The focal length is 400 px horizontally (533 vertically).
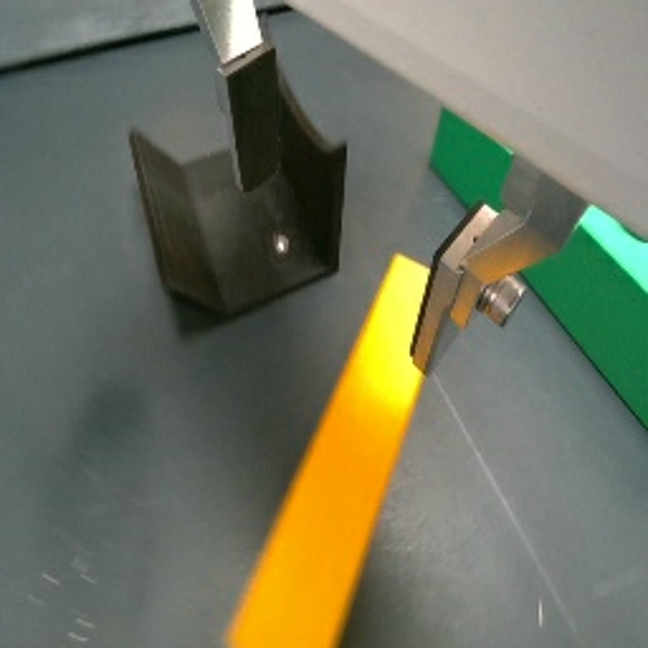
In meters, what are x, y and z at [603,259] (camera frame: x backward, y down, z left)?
(-0.213, -0.026, -0.157)

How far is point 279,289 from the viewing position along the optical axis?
0.249 meters

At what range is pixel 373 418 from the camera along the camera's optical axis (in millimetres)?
162

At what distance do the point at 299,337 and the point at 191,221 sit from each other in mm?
98

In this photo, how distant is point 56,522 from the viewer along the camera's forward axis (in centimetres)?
19.0

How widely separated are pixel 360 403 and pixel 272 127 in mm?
99

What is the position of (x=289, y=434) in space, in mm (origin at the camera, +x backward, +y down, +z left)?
(-213, 45, 14)

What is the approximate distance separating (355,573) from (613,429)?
17.4 cm

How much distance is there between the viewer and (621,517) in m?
0.196

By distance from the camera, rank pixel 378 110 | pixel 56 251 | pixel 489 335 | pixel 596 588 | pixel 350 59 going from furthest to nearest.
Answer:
pixel 350 59
pixel 378 110
pixel 56 251
pixel 489 335
pixel 596 588

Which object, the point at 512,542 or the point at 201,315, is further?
the point at 201,315

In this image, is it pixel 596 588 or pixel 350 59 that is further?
pixel 350 59

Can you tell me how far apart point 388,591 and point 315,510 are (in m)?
0.062

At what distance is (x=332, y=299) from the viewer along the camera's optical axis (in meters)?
0.255

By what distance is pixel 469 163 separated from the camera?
0.924ft

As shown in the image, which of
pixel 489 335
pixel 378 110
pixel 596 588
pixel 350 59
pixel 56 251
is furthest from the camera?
pixel 350 59

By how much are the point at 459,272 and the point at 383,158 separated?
0.229 meters

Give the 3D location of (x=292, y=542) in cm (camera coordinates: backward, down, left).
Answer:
(-14.0, 5.8, 0.9)

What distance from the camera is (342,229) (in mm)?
284

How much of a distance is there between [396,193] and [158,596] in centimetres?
24.8

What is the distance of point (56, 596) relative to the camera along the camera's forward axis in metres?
0.175

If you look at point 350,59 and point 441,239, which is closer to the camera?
point 441,239

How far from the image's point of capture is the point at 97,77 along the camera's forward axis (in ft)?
1.212
